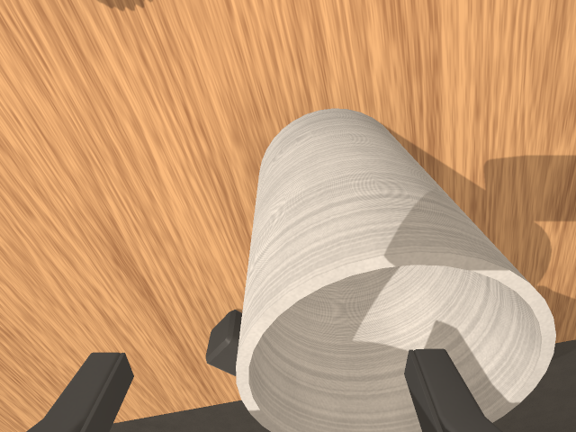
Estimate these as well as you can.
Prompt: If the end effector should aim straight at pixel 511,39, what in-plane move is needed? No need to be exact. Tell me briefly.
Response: 4 inches to the right and 3 inches up should do it.

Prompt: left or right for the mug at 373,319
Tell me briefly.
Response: I'm going with right.

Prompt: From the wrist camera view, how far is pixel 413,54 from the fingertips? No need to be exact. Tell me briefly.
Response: About 5 inches straight-line.

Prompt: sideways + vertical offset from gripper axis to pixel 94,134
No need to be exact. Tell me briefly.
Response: Just 3 inches to the left and 2 inches up.

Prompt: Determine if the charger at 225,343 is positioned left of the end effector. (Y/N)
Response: Y

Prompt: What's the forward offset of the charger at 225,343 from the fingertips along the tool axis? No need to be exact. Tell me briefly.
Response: Approx. 3 inches.

